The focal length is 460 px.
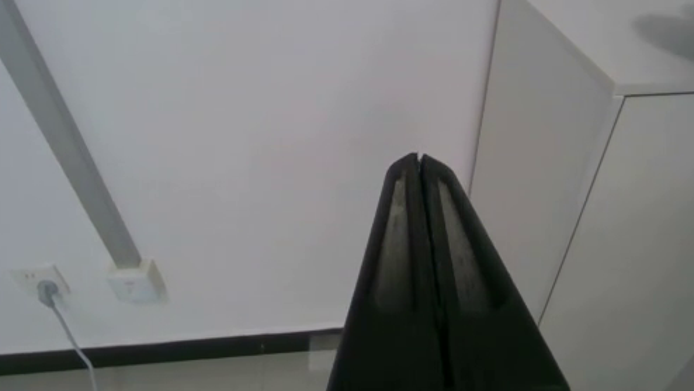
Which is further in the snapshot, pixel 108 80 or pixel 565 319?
pixel 108 80

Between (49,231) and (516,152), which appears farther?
(49,231)

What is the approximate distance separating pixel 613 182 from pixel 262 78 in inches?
15.39

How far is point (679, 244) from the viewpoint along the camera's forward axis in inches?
14.78

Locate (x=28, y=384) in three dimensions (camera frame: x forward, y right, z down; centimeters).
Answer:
(92.2, -60.4, 36.1)

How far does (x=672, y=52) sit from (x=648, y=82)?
5.3cm

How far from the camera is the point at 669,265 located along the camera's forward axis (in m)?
0.395

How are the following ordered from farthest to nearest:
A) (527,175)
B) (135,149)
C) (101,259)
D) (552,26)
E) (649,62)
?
(101,259) → (135,149) → (527,175) → (552,26) → (649,62)

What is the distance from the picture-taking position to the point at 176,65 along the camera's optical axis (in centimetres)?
53.3

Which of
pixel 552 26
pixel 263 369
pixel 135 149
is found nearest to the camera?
pixel 552 26

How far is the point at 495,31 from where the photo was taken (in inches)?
20.26

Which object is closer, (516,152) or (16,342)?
(516,152)

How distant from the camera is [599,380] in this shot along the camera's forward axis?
0.552 meters

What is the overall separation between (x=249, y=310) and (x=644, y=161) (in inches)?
27.43

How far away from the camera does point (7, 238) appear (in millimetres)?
706

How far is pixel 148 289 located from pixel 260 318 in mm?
204

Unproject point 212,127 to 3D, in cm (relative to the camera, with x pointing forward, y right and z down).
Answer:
(58.9, -16.7, -8.6)

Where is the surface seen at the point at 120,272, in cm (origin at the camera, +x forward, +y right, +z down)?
(73.7, -34.9, 11.8)

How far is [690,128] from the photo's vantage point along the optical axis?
0.295 meters

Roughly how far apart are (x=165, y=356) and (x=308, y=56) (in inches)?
26.76

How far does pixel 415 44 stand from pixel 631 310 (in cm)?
36.7

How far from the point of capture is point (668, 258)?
1.269 ft

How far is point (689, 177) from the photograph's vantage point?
323 millimetres
